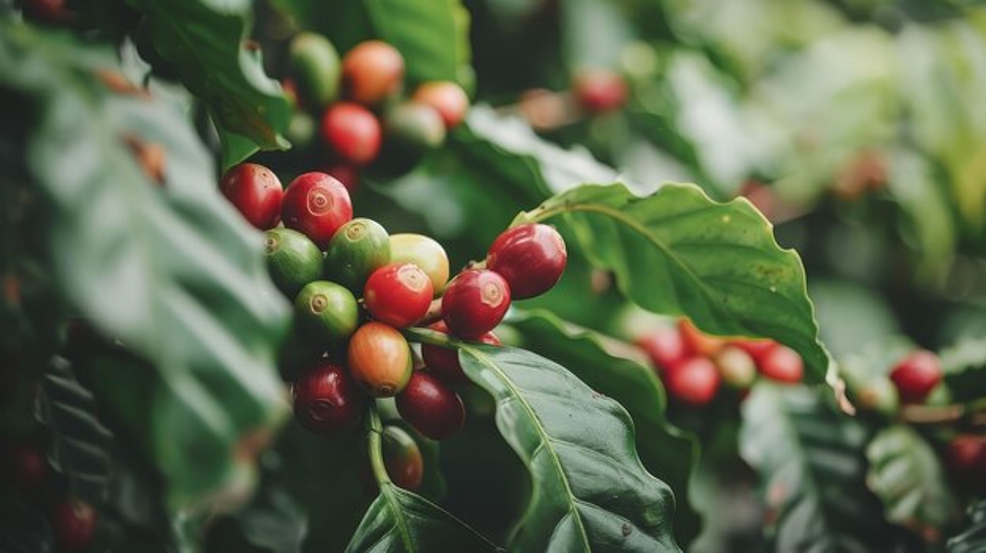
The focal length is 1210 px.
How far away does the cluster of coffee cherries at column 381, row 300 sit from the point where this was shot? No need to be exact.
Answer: 21 centimetres
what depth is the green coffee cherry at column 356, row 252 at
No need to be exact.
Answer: 22 centimetres
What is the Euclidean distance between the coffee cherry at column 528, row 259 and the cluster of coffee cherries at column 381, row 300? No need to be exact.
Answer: 3 centimetres
